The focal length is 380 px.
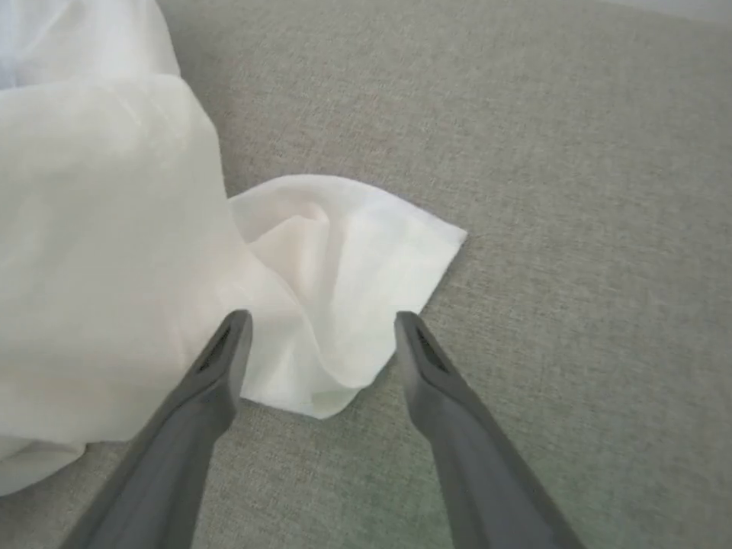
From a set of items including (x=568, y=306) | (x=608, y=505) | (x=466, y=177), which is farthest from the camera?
(x=466, y=177)

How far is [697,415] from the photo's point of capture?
12.7 centimetres

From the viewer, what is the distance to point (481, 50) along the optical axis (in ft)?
0.70

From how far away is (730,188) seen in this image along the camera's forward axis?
171 millimetres

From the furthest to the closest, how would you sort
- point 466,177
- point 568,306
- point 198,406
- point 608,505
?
point 466,177 → point 568,306 → point 608,505 → point 198,406

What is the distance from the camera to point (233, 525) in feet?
0.37

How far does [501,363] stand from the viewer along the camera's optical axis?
13.2 centimetres

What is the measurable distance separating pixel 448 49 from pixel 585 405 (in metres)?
0.19

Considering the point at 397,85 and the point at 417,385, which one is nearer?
the point at 417,385

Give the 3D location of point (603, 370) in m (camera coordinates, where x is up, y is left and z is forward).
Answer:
(-0.032, -0.078, 0.131)

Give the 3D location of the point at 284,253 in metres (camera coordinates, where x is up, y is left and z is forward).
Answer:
(0.008, 0.032, 0.143)

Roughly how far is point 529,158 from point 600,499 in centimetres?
13.1

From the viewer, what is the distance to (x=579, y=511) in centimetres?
11.6

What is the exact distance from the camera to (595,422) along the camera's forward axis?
0.405ft

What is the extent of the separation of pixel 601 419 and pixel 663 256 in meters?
0.07

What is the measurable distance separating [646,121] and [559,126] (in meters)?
0.04

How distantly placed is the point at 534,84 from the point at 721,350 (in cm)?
14.2

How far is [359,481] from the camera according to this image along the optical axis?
0.385 feet

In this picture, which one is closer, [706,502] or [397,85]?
[706,502]

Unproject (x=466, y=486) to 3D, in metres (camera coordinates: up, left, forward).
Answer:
(-0.036, -0.017, 0.065)

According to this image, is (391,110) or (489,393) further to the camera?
(391,110)

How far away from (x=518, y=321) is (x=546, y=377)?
0.066 feet

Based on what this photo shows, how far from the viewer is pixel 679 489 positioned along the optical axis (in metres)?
0.12
